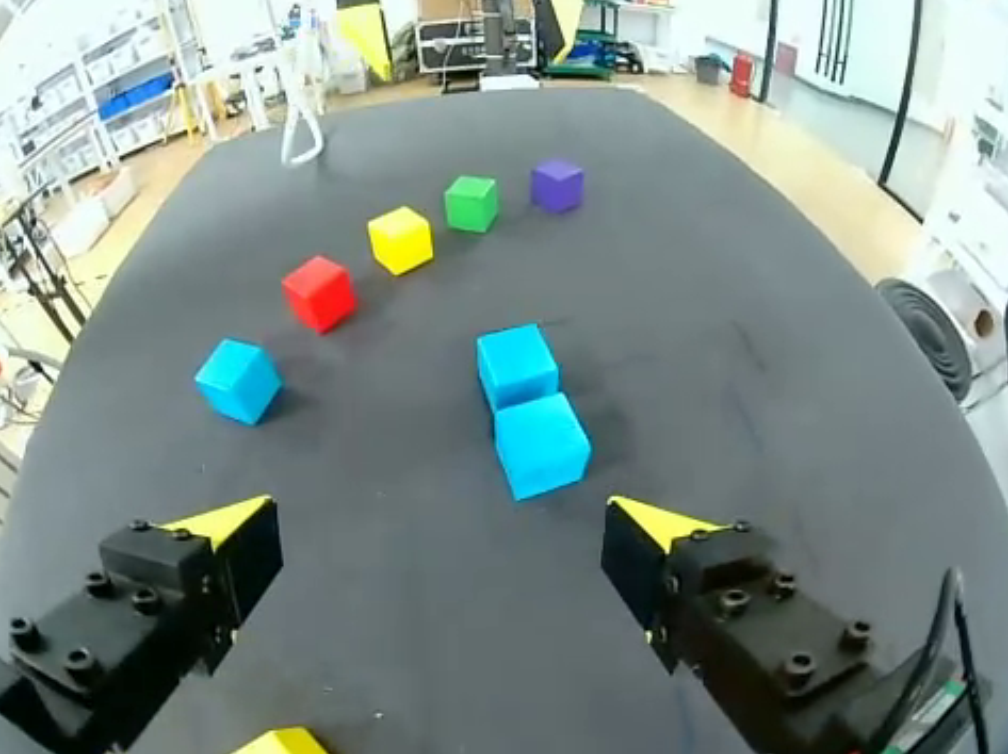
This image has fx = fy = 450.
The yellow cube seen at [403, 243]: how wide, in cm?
4.2cm
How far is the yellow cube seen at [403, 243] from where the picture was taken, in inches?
11.2in
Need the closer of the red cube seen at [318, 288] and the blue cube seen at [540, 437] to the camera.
The blue cube
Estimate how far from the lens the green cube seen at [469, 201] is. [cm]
31.0cm
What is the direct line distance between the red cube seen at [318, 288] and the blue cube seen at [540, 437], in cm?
15.1cm
